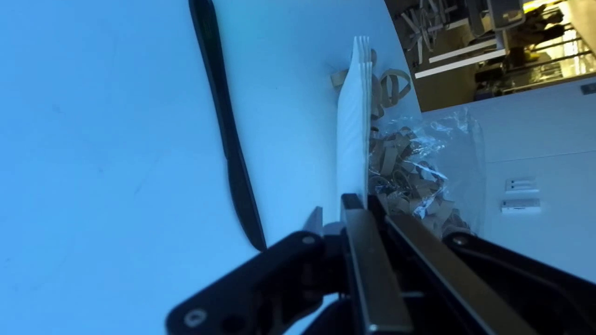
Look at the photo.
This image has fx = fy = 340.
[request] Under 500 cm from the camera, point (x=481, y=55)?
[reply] Yes.
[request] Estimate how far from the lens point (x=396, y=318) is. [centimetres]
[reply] 7.3 cm.
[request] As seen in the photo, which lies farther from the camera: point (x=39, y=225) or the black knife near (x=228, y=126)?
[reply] The black knife near (x=228, y=126) is more distant.
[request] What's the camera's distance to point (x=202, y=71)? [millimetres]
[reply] The camera is 222 mm from point (x=202, y=71).
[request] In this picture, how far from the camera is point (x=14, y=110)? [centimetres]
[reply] Somewhere near 14.3 cm.
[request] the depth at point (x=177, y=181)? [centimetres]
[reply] 19.7 cm.
